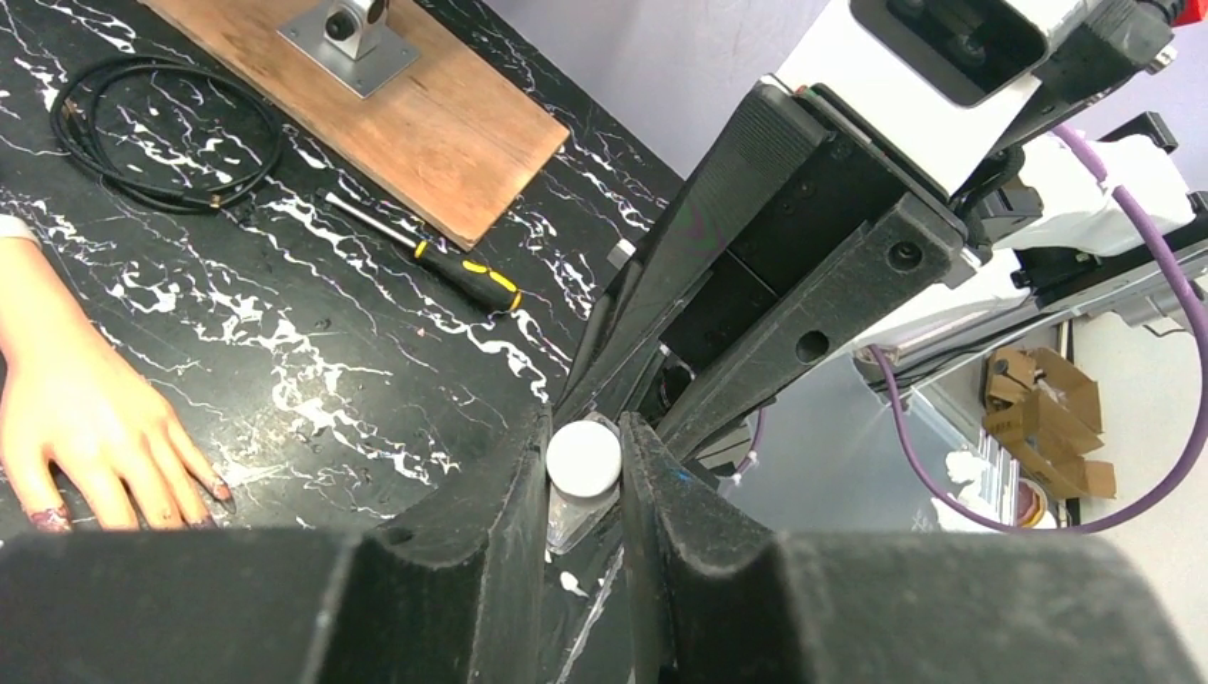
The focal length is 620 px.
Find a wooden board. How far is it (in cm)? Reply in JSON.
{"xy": [450, 136], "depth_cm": 63.2}
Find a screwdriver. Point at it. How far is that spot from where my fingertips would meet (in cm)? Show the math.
Where the fingertips would meet: pixel (583, 421), depth ≈ 14.9 cm
Screwdriver: pixel (485, 284), depth ≈ 56.5 cm
Ahead = object depth − fingertip depth = 56.5 − 14.9 = 41.6 cm
Right of the fingertips ≈ -9.6 cm
Down from the fingertips ≈ -7.6 cm
Straight-line distance = √(ahead² + right² + down²) = √(41.6² + (-9.6)² + (-7.6)²) = 43.4 cm
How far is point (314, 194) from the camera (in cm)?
54.4
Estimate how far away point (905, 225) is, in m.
0.152
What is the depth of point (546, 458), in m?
0.122
